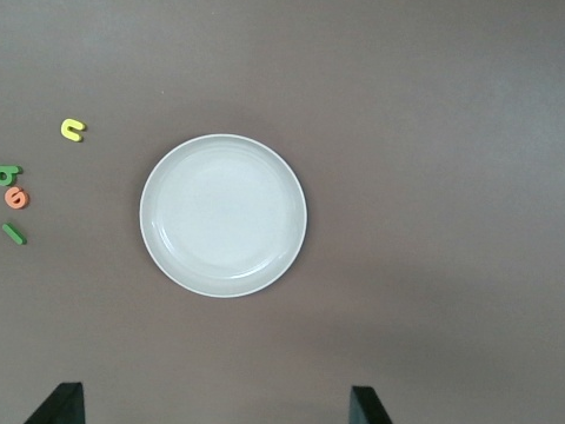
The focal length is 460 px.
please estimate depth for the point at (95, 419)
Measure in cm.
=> The camera is 61.1 cm from the point at (95, 419).
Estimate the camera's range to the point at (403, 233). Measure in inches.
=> 22.7 in or so.
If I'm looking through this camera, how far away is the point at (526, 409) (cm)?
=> The point at (526, 409) sits about 62.7 cm away.
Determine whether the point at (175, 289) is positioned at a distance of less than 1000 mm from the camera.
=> Yes
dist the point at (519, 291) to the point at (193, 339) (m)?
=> approx 0.426 m
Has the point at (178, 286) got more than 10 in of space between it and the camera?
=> Yes
